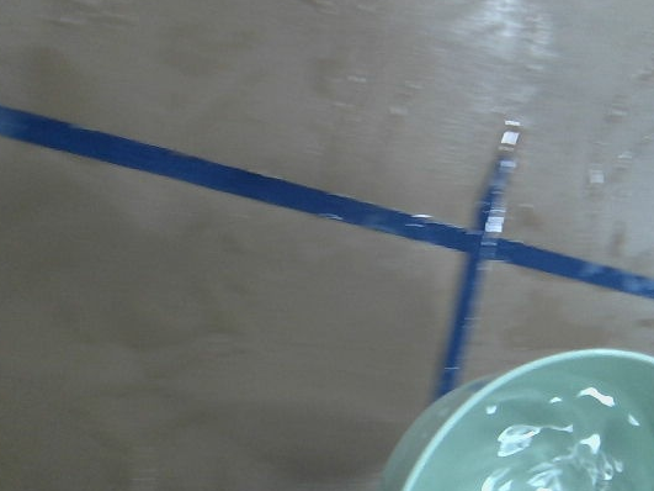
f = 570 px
From the lens, point (118,411) is about 20.3 cm away.
The actual distance between point (161,10) and point (104,114) is close to 4.3 cm.
Point (249,400) is at a depth of 21.6 cm.
Looking at point (400,225) and point (104,114), the one further back is point (400,225).
From where the picture was taken, point (340,325) is about 22.7 cm away.
